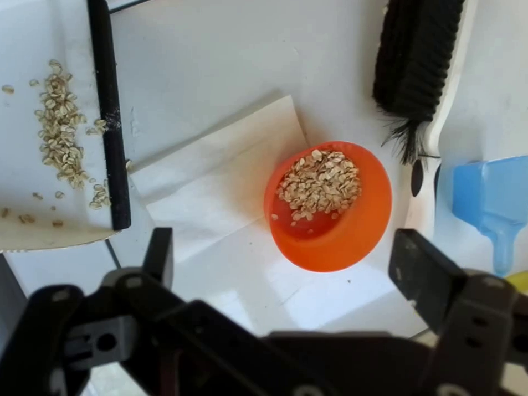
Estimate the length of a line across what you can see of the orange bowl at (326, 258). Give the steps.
Real size ≈ 12.1 cm
Opposite edges: (309, 148), (351, 265)
Apparent size = √((351 - 309)² + (265 - 148)²) = 124 px
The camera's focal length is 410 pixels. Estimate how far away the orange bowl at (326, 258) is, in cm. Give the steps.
Depth = focal length × real size / apparent size = 410 × 12.1 / 124 = 40.0 cm
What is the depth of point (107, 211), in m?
0.369
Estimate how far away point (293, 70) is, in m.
0.389
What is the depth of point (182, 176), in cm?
38.4
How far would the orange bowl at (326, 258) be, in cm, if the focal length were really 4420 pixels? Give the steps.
Depth = focal length × real size / apparent size = 4420 × 12.1 / 124 = 431.3 cm
